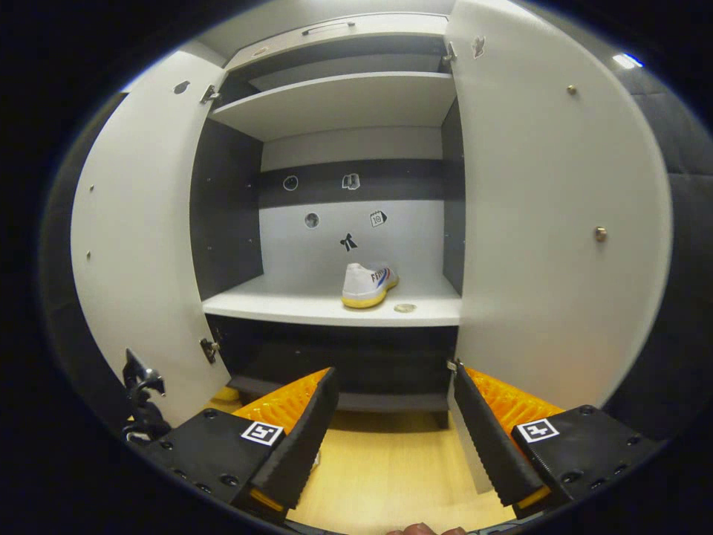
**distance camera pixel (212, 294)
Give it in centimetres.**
42

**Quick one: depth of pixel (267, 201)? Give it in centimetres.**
61

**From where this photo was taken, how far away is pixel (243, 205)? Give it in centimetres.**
53

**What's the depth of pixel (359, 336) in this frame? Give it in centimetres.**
60

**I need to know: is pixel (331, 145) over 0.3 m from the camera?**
yes

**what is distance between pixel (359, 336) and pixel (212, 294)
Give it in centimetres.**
38

